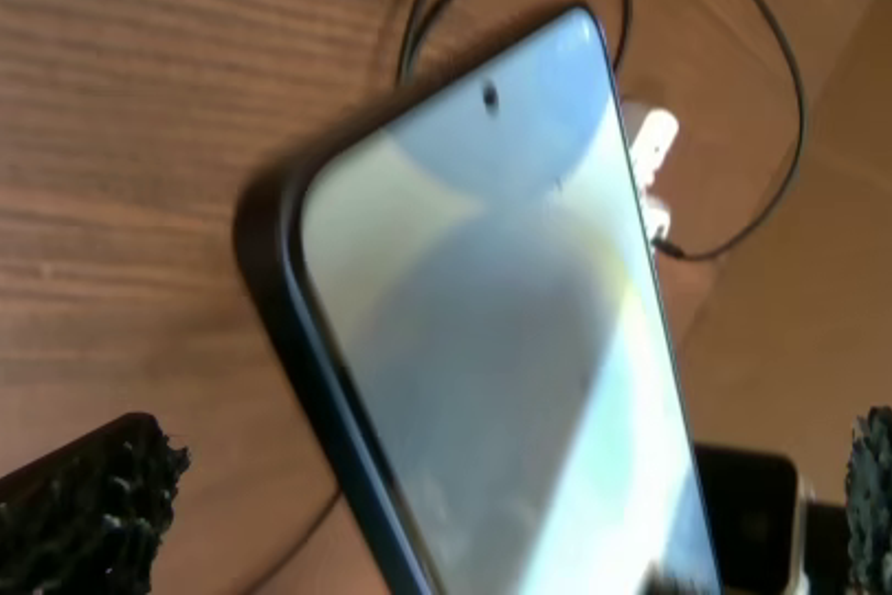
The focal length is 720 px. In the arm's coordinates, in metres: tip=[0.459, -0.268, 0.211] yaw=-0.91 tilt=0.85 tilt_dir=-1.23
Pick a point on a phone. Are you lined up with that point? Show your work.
Phone: pixel (442, 247)
Going straight down, the gripper lands at: (513, 453)
Offset right in the picture ≈ 0.000 m
Offset up in the picture ≈ 0.031 m
Picture right, in the arm's axes = (cos(yaw), sin(yaw)) = (cos(-0.91), sin(-0.91)) = (0.614, -0.790)
Picture up, in the arm's axes = (-sin(yaw), cos(yaw)) = (0.790, 0.614)
Move = offset right × picture right + offset up × picture up = 0.000 × (0.614, -0.790) + 0.031 × (0.790, 0.614) = (0.024, 0.019) m
Goal = tip + move = (0.459, -0.268) + (0.024, 0.019) = (0.483, -0.249) m
Length of the move = √(0.024² + 0.019²) = 0.031 m
Lined up (within 0.02 m)? 0.031 ≥ 0.02, so no
